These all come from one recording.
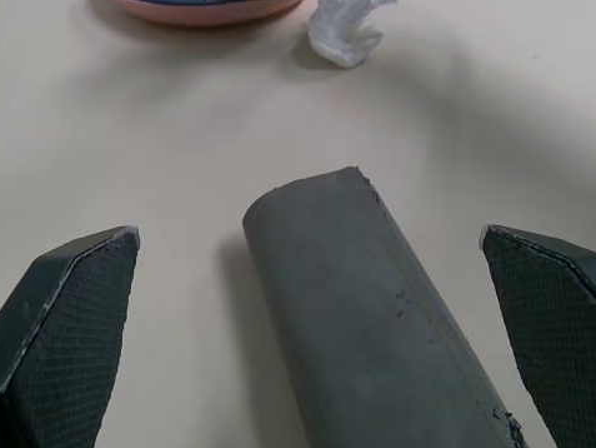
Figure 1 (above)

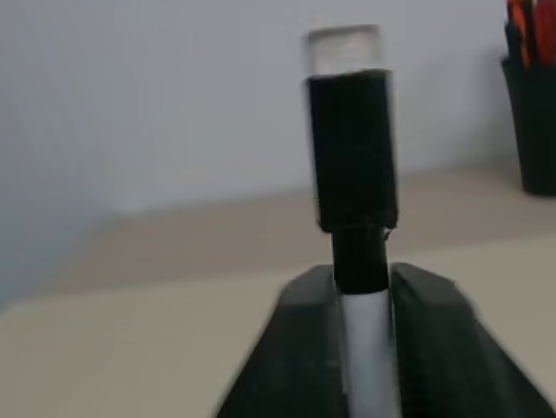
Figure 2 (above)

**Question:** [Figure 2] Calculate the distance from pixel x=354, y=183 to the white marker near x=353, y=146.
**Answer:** That's roughly 0.2 in.

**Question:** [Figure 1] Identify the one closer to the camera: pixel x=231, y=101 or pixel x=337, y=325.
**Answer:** pixel x=337, y=325

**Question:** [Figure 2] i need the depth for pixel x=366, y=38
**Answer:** It's 3.7 in away.

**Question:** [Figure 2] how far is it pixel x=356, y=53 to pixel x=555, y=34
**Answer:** Approximately 17.7 in.

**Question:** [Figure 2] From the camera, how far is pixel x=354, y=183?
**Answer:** Looks like 3.6 in.

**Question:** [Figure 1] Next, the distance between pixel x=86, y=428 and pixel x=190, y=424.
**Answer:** Best guess: 4.3 in.

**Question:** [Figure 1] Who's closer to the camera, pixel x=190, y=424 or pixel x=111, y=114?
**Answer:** Pixel x=190, y=424 sits closer.

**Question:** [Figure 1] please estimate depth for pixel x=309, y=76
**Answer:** Pixel x=309, y=76 sits about 12.9 in away.

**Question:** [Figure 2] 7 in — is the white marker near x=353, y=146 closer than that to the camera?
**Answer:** Yep

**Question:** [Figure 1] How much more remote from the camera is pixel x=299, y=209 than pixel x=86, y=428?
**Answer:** Pixel x=299, y=209 sits 5.0 in further back.

